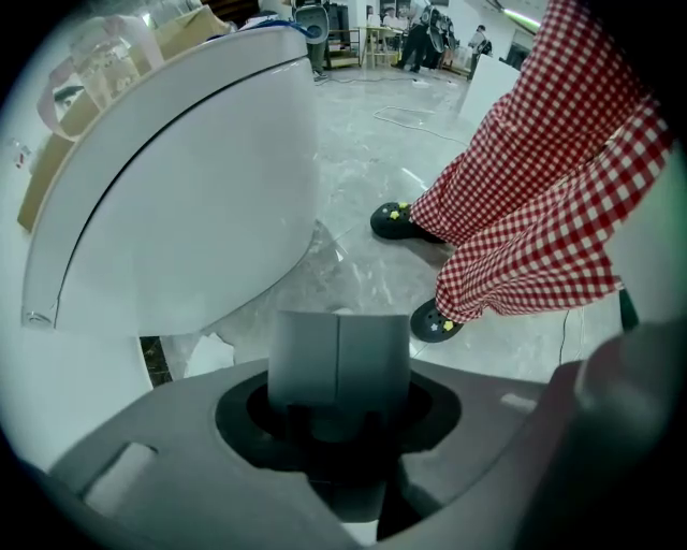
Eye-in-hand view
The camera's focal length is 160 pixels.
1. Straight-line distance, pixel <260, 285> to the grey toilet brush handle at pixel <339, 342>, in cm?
38.8 centimeters.
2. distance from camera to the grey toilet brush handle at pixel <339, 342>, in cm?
6.9 centimeters.
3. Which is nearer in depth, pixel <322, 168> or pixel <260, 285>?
Pixel <260, 285>.
